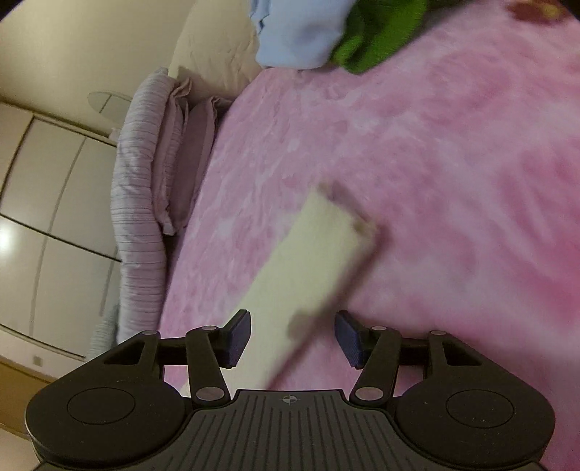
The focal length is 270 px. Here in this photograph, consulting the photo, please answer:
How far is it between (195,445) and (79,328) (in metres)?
2.295

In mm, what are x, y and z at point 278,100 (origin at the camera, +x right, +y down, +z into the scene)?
(-19, -237, 385)

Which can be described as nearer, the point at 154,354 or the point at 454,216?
the point at 154,354

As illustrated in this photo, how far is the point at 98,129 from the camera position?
4.876 ft

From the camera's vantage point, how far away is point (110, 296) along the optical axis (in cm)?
171.0

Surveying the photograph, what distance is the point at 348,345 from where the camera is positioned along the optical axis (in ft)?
0.338

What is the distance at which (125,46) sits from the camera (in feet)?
2.349

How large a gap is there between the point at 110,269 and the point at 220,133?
1.654m

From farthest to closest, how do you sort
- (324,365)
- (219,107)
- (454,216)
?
(219,107) > (324,365) > (454,216)

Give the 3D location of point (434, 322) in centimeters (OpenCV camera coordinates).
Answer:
(6.6, 3.5, 10.6)

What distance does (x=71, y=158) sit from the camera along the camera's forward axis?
1.447 metres

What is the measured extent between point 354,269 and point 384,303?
3.2cm

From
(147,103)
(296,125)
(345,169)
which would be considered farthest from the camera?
(147,103)

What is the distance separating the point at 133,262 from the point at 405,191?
26.57 inches

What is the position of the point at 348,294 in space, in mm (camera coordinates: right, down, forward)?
(35, 29, 158)

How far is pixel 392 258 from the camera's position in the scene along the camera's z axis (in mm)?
140

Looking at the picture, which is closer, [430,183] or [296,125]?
[430,183]

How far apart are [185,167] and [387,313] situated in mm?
712

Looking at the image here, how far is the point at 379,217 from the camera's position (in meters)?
0.159

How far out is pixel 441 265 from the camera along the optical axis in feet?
0.372

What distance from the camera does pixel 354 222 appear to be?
170 millimetres

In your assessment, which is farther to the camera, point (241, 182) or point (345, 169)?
point (241, 182)

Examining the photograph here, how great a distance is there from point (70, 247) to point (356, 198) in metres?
2.130
